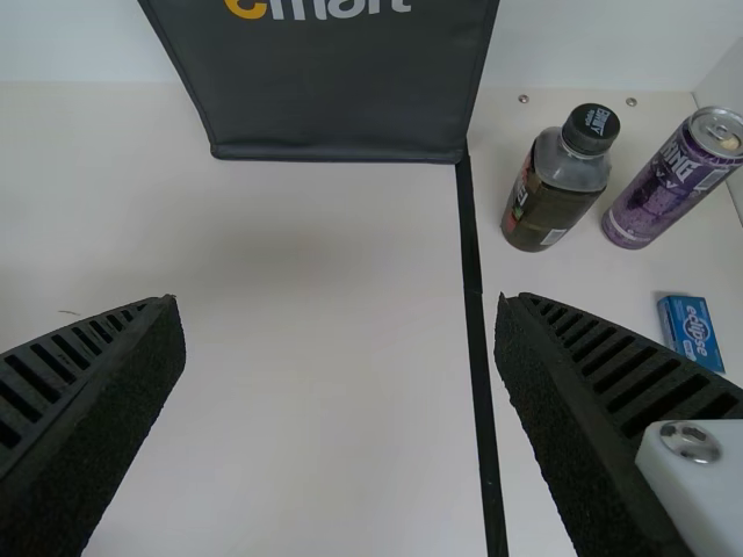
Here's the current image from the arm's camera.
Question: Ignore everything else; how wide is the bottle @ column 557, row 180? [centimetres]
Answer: 6.9 cm

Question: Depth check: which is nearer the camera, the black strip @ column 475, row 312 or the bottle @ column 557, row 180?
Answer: The bottle

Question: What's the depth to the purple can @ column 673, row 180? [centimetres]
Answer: 39.9 cm

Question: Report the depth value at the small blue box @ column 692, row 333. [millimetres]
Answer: 436 mm

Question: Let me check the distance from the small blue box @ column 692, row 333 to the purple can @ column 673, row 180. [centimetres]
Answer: 15.1 cm

